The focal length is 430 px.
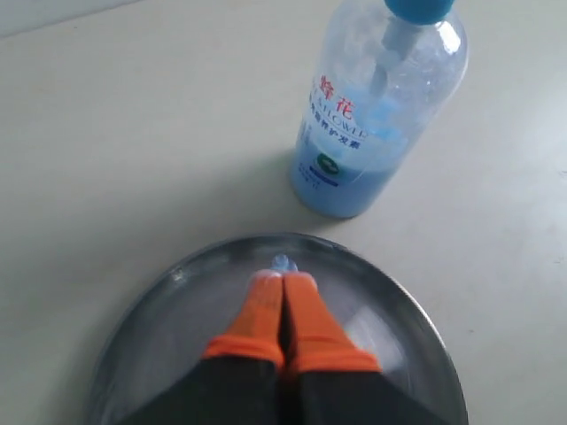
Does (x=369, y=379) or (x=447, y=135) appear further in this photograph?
(x=447, y=135)

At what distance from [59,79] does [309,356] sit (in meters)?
0.43

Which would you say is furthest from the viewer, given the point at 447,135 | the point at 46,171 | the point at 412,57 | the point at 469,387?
the point at 447,135

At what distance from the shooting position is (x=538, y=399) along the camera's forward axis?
13.14 inches

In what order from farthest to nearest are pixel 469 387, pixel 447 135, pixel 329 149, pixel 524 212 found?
pixel 447 135, pixel 524 212, pixel 469 387, pixel 329 149

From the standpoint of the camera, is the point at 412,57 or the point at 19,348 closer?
the point at 412,57

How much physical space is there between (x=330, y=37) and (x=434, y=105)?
6.9 centimetres

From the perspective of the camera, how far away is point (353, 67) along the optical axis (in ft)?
0.77

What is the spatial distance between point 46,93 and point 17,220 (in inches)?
5.14

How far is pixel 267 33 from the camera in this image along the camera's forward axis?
48.4cm

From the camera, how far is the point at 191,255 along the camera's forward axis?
34.2 cm

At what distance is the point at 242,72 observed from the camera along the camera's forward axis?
454 mm

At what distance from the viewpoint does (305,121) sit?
309 millimetres

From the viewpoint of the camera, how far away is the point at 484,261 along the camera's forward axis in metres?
0.38

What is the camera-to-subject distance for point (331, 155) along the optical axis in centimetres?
30.1

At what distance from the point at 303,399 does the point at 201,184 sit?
33.1 cm

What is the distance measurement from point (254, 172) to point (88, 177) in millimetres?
144

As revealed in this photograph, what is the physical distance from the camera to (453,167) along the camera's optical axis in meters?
0.42

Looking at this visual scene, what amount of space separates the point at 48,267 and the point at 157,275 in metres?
0.08

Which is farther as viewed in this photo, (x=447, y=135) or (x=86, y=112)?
(x=447, y=135)

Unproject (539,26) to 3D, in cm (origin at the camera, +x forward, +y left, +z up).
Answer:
(53.5, -31.3, 20.3)

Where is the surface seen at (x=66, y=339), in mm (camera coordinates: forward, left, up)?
(319, 156, -106)

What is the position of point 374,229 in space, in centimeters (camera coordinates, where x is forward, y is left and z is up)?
(38.4, -8.1, -3.3)
